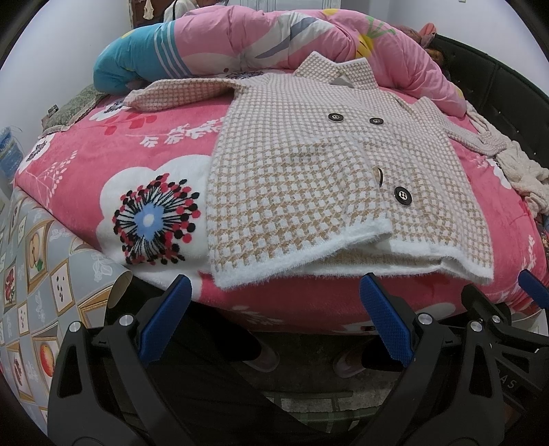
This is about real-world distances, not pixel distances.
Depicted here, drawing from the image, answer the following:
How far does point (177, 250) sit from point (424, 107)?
0.636 meters

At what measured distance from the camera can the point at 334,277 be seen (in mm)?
204

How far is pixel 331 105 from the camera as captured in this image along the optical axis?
0.357 m

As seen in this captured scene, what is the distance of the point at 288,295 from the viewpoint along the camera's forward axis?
0.697 feet

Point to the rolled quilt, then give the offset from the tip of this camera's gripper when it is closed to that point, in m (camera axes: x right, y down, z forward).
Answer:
(240, 38), offset (-0.109, -0.583, 0.331)

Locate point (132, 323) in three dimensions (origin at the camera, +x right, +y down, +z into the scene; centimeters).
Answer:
(-5.5, 4.0, 6.0)

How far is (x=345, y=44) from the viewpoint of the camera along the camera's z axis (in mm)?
463

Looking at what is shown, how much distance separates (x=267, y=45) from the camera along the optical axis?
0.489 meters

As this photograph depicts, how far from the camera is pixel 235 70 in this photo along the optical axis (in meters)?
0.581

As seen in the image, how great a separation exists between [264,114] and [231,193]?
182 mm

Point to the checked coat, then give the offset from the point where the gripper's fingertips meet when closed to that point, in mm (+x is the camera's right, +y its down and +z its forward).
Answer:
(308, 178), offset (36, -79, 99)

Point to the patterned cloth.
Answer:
(27, 274)

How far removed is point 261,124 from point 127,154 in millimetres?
237

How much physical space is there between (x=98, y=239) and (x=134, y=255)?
0.085 metres

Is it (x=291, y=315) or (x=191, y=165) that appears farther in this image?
(x=191, y=165)

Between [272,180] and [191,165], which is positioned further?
[191,165]

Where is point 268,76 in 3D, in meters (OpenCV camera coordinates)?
(-0.021, -0.384, 0.476)

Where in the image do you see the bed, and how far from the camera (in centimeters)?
(102, 151), 30.0 centimeters

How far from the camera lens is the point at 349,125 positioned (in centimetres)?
31.0

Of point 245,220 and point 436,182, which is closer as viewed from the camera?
point 245,220

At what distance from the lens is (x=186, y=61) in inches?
18.93
